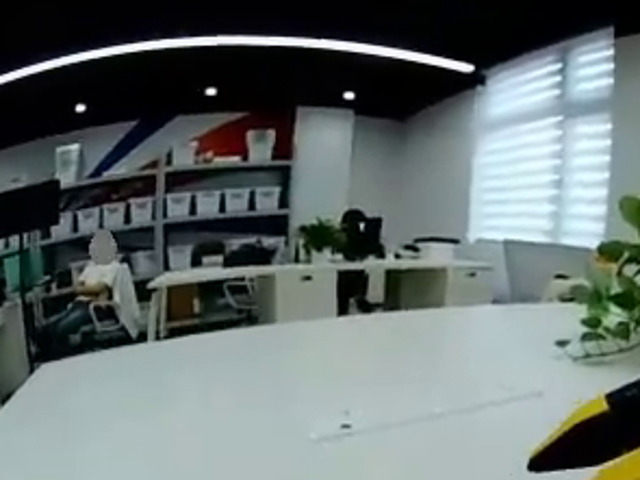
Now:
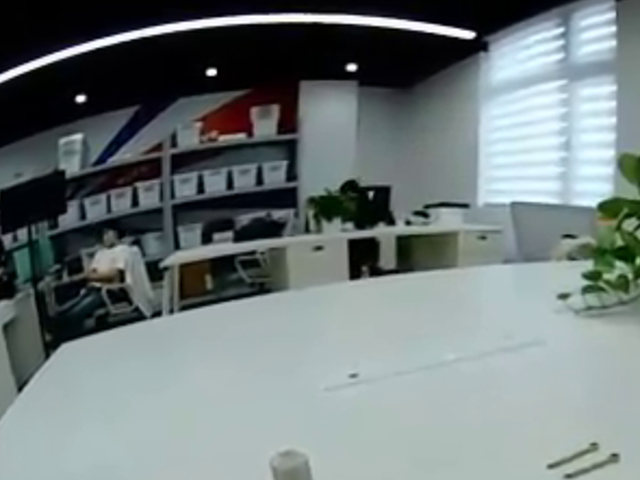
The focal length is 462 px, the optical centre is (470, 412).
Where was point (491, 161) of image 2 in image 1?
[483, 197]
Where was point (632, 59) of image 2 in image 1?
[629, 98]
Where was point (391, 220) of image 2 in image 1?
[381, 253]
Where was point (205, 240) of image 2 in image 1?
[194, 262]
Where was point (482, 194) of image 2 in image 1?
[474, 230]
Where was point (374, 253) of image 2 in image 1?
[362, 285]
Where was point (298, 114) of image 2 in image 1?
[293, 140]
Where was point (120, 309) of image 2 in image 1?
[106, 327]
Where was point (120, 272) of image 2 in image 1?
[108, 288]
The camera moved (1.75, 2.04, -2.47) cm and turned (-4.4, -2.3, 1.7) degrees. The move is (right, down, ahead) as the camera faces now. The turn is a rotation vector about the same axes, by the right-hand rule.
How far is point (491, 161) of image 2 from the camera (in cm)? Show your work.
In image 1: (483, 197)
Lens distortion: too large to triangulate
Depth by eye ≈ 401.6 cm
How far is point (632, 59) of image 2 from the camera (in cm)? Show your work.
In image 1: (629, 98)
Lens distortion: too large to triangulate
Depth by eye ≈ 231.0 cm
